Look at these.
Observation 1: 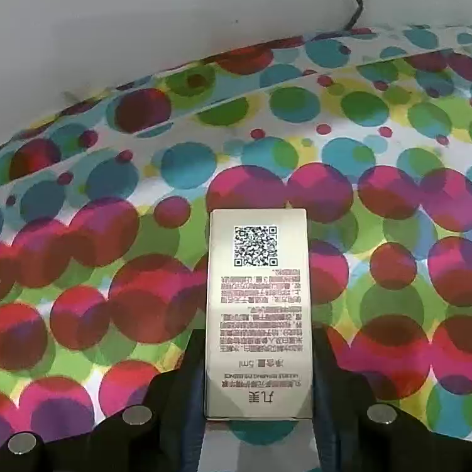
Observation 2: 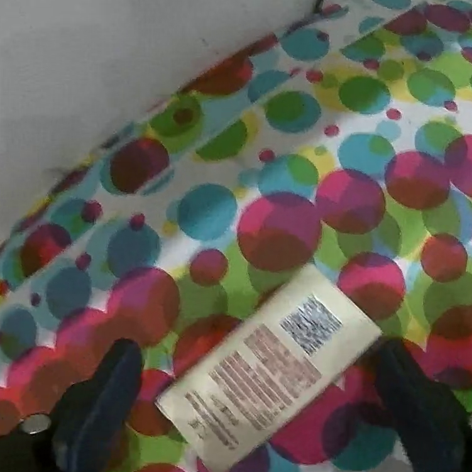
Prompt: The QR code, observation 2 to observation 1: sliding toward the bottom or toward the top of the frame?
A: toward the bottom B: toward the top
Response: B

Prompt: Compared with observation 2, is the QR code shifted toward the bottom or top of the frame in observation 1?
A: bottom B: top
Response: B

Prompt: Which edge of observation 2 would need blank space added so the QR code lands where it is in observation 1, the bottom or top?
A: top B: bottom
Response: B

